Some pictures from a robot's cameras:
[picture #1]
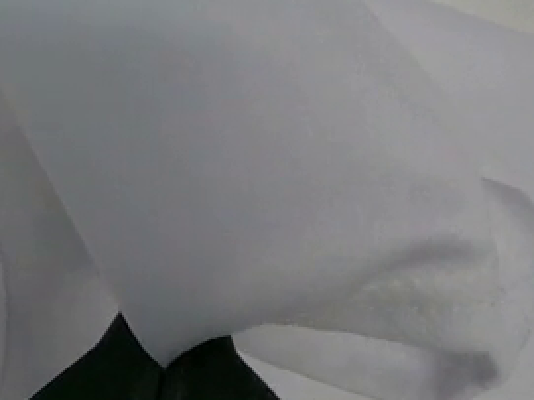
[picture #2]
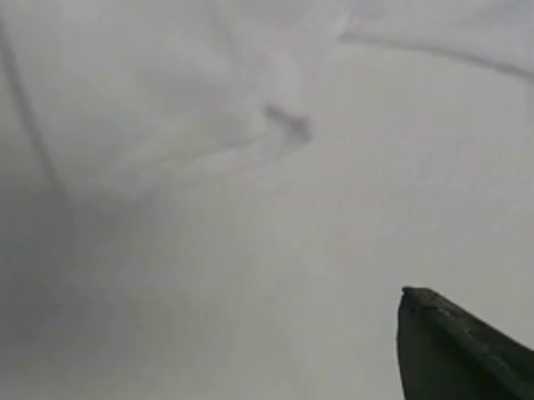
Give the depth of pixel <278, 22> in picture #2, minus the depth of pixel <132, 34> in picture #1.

8.9 centimeters

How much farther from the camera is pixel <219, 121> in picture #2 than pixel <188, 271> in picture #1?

10.7 centimeters

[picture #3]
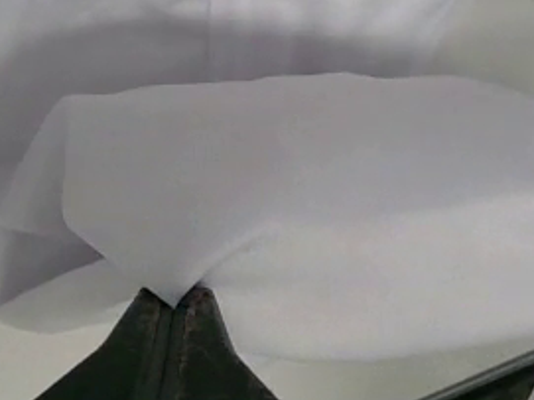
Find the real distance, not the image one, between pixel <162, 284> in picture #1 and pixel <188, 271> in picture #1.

1.1 centimeters

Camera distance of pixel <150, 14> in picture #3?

26.4 centimeters

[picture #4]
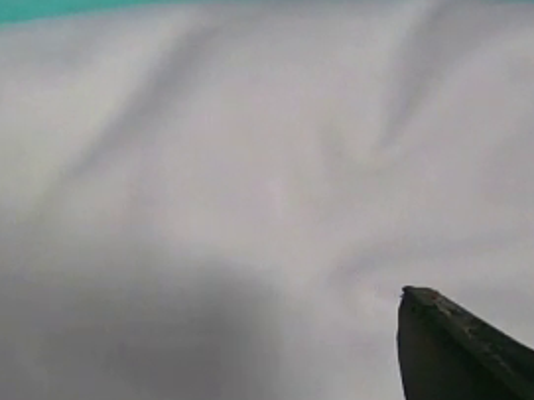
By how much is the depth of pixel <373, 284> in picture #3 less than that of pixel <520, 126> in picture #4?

8.8 centimeters

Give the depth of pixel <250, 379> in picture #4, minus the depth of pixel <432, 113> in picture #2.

-5.7 centimeters

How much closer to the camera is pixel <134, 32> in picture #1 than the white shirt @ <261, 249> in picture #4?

6.6 centimeters

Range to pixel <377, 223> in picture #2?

29.6 centimeters

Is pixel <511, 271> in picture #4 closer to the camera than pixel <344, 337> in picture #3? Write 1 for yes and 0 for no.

0

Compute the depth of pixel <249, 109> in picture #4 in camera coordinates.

22.9 centimeters

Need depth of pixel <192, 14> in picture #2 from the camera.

24.4 centimeters

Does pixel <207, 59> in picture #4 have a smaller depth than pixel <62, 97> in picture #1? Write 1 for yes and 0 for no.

0

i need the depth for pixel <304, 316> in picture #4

23.5 centimeters

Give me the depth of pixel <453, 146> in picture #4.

25.1 centimeters

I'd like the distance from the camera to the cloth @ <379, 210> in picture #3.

16.8 centimeters

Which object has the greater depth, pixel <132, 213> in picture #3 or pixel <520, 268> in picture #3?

pixel <520, 268> in picture #3

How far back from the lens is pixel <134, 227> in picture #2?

26.0 centimeters

